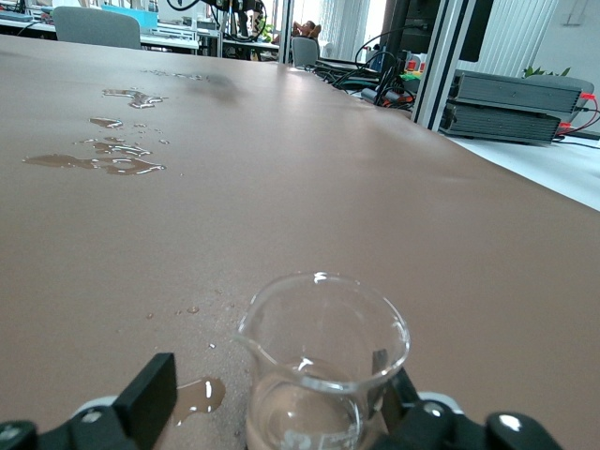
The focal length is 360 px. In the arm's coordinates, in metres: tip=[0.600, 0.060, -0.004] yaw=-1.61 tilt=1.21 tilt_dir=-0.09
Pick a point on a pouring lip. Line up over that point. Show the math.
Pouring lip: pixel (247, 334)
Going straight down, the gripper lands at: (277, 359)
Error right in the image ~ -0.016 m
Error up in the image ~ 0.016 m
Image right, in the arm's axes = (cos(yaw), sin(yaw)) = (cos(-1.61), sin(-1.61)) = (-0.039, -0.999)
Image up, in the arm's axes = (-sin(yaw), cos(yaw)) = (0.999, -0.039)
Move = error right * image right + error up * image up = -0.016 * (-0.039, -0.999) + 0.016 * (0.999, -0.039) = (0.017, 0.015) m
Target = tip + move = (0.600, 0.060) + (0.017, 0.015) = (0.617, 0.075) m
Length of the move = sqrt(0.017**2 + 0.015**2) = 0.023 m
Already lined up (within 0.02 m)? 0.023 >= 0.02, so no
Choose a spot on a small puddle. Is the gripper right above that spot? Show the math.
Small puddle: pixel (199, 395)
Going straight down, the gripper lands at: (277, 359)
Error right in the image ~ -0.031 m
Error up in the image ~ -0.016 m
Image right, in the arm's axes = (cos(yaw), sin(yaw)) = (cos(-1.61), sin(-1.61)) = (-0.039, -0.999)
Image up, in the arm's axes = (-sin(yaw), cos(yaw)) = (0.999, -0.039)
Move = error right * image right + error up * image up = -0.031 * (-0.039, -0.999) + (-0.016) * (0.999, -0.039) = (-0.015, 0.032) m
Target = tip + move = (0.600, 0.060) + (-0.015, 0.032) = (0.585, 0.092) m
Length of the move = sqrt((-0.015)**2 + 0.032**2) = 0.035 m
Lined up (within 0.02 m)? 0.035 >= 0.02, so no
